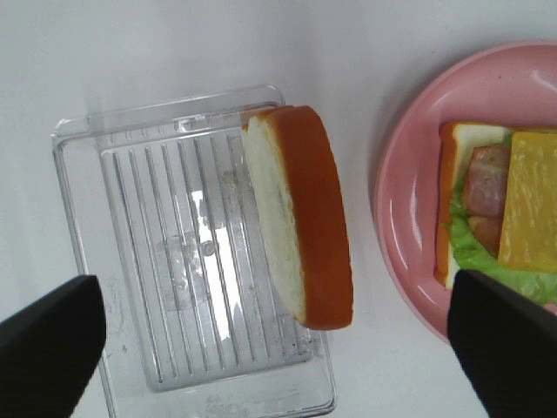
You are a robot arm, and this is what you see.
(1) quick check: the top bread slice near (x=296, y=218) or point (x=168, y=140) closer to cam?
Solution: Closer: the top bread slice near (x=296, y=218)
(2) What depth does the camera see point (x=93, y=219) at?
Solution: 29.0 cm or so.
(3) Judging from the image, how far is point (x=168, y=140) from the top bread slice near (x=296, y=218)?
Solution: I'd say 16.2 cm.
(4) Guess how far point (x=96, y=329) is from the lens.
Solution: Roughly 11.4 cm from the viewpoint.
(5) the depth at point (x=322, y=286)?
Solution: Around 16.1 cm.
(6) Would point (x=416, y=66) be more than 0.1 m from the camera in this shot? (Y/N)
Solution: Y.
